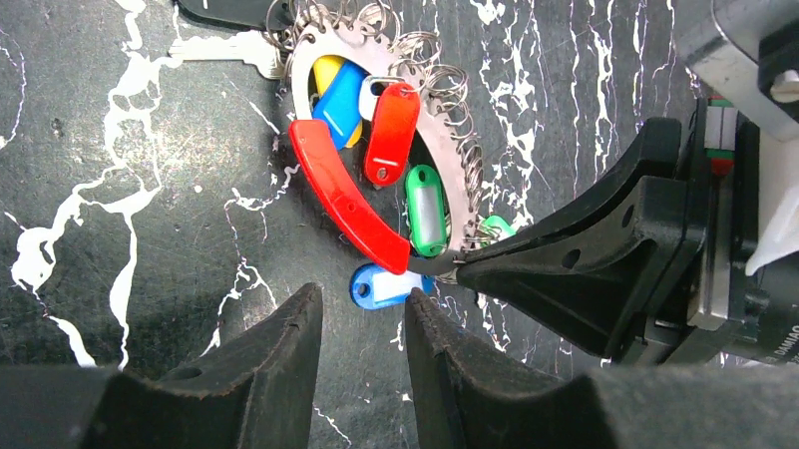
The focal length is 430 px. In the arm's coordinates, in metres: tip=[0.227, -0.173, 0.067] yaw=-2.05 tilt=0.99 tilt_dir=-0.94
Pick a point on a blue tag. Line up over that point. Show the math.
Blue tag: pixel (336, 109)
Spot straight below the gripper: (294, 279)
Gap right in the picture ≈ 0.014 m
Gap up in the picture ≈ 0.075 m
Picture right, in the arm's axes = (cos(yaw), sin(yaw)) = (cos(-2.05), sin(-2.05)) = (-0.461, -0.887)
Picture up, in the arm's axes = (-sin(yaw), cos(yaw)) = (0.887, -0.461)
Move = gap right * picture right + gap up * picture up = 0.014 * (-0.461, -0.887) + 0.075 * (0.887, -0.461) = (0.060, -0.047) m
New position = tip + move = (0.227, -0.173) + (0.060, -0.047) = (0.287, -0.220) m
Length of the move = sqrt(0.060^2 + (-0.047)^2) = 0.076 m
Lined up already (within 0.02 m)? 0.076 >= 0.02, so no
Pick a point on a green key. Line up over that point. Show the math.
Green key: pixel (424, 194)
Spot straight below the gripper: (294, 279)
Gap right in the picture ≈ 0.066 m
Gap up in the picture ≈ 0.041 m
Picture right, in the arm's axes = (cos(yaw), sin(yaw)) = (cos(-2.05), sin(-2.05)) = (-0.461, -0.887)
Picture up, in the arm's axes = (-sin(yaw), cos(yaw)) = (0.887, -0.461)
Move = gap right * picture right + gap up * picture up = 0.066 * (-0.461, -0.887) + 0.041 * (0.887, -0.461) = (0.006, -0.077) m
New position = tip + move = (0.227, -0.173) + (0.006, -0.077) = (0.233, -0.250) m
Length of the move = sqrt(0.006^2 + (-0.077)^2) = 0.077 m
Lined up already (within 0.02 m)? 0.077 >= 0.02, so no
